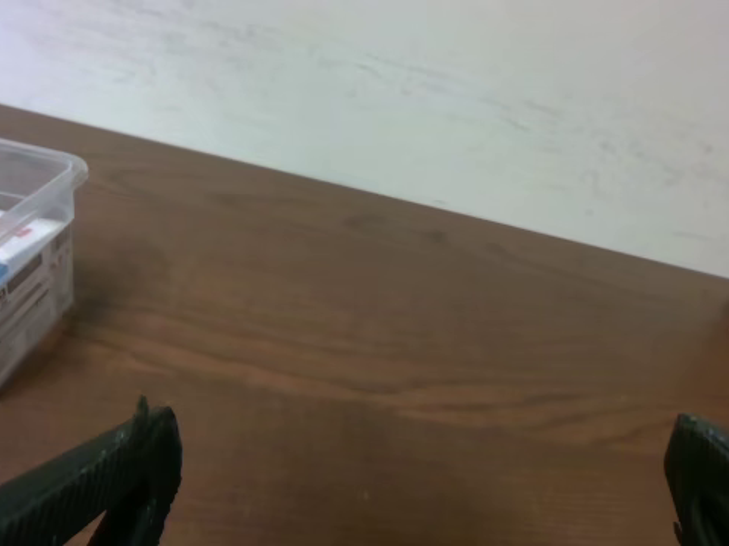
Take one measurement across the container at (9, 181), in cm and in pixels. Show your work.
True size ≈ 13.7 cm
Edges: (14, 143), (14, 370)
Size in the image = 370 − 143 = 227 px
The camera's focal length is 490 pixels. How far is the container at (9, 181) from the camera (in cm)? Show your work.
Distance = focal length × true size / size in the image = 490 × 13.7 / 227 = 29.6 cm
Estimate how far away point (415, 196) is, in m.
0.629
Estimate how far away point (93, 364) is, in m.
0.304
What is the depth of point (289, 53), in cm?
54.4
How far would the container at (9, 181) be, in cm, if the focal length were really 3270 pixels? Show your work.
Distance = focal length × true size / size in the image = 3270 × 13.7 / 227 = 197.4 cm
